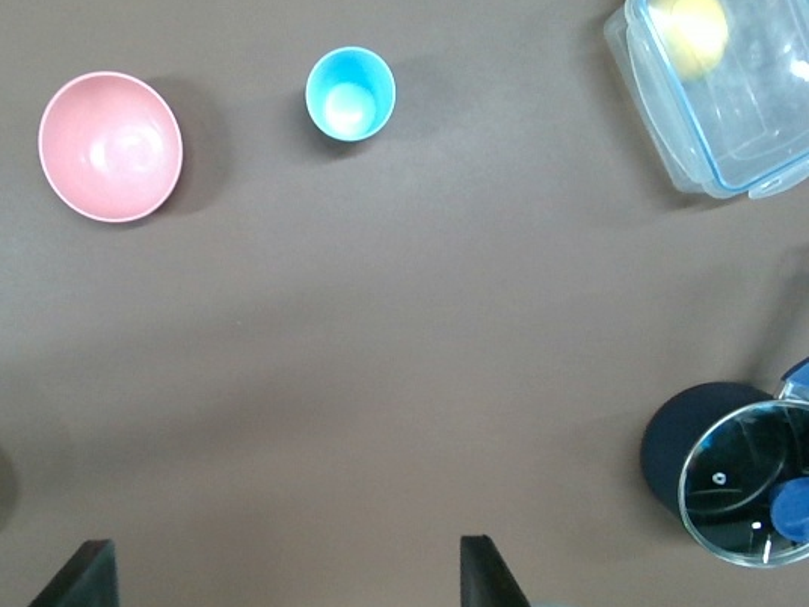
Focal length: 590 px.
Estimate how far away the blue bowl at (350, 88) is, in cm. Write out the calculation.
Real size: about 8.5 cm
Edges: (350, 47), (350, 141)
Apparent size = 141 - 47 = 94 px
Distance from the camera = focal length * real size / apparent size = 590 * 8.5 / 94 = 53.4 cm
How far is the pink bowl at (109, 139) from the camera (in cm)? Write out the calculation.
Real size: about 13.7 cm
Edges: (110, 73), (110, 221)
Apparent size = 221 - 73 = 148 px
Distance from the camera = focal length * real size / apparent size = 590 * 13.7 / 148 = 54.6 cm
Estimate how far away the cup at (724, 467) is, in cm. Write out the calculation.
Real size: about 17.6 cm
Edges: (724, 382), (724, 559)
Apparent size = 559 - 382 = 177 px
Distance from the camera = focal length * real size / apparent size = 590 * 17.6 / 177 = 58.7 cm
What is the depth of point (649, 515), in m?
0.650
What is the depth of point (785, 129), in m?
0.528
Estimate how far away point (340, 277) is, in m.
0.604
